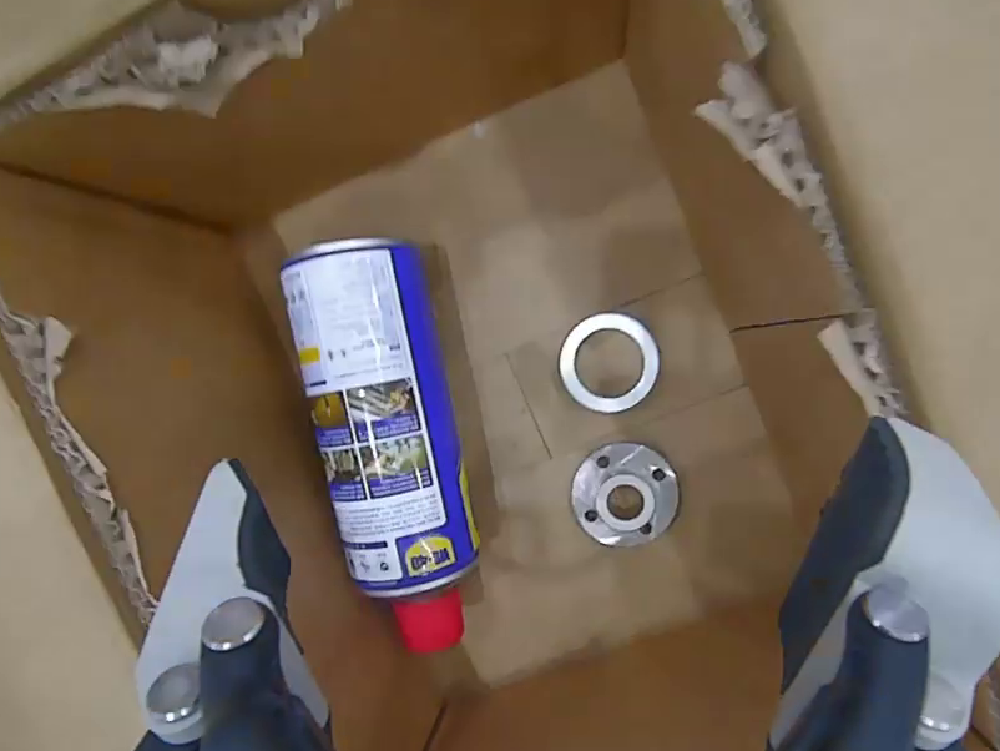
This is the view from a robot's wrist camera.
Input: Would it be false to say the blue spray can located at 375,414 is to the right of the holed metal flange located at 626,494 from the camera's view?
Output: yes
Input: Moving a pointer rightward across the image, is the holed metal flange located at 626,494 reached after the blue spray can located at 375,414?
Output: yes
